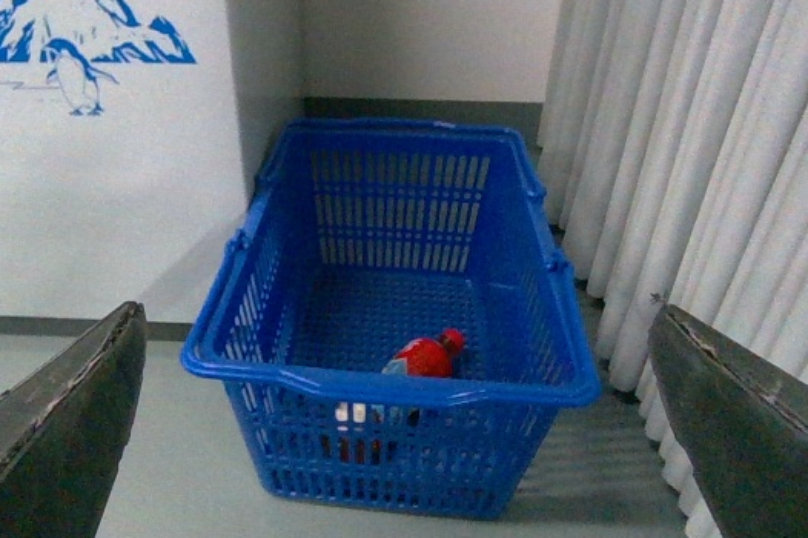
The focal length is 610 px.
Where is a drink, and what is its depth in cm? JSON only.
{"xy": [423, 355], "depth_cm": 75.4}
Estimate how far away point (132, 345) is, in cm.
9.4
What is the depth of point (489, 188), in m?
0.87
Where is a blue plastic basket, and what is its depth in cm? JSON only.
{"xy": [398, 199], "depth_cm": 91.5}
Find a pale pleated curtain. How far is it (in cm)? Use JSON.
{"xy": [711, 89], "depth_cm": 55.6}
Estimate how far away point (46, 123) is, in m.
0.64
